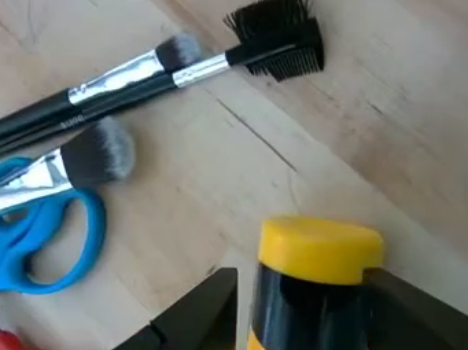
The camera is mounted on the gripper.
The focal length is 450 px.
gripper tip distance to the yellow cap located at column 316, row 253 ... 0.9 cm
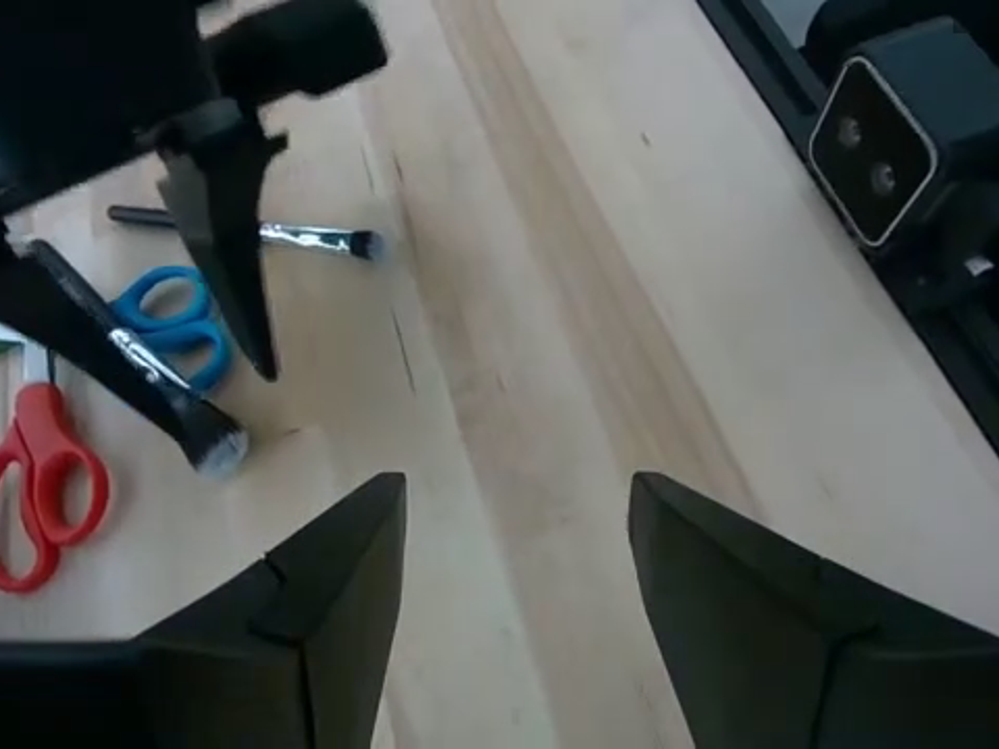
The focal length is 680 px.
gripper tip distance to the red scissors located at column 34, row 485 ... 21.9 cm
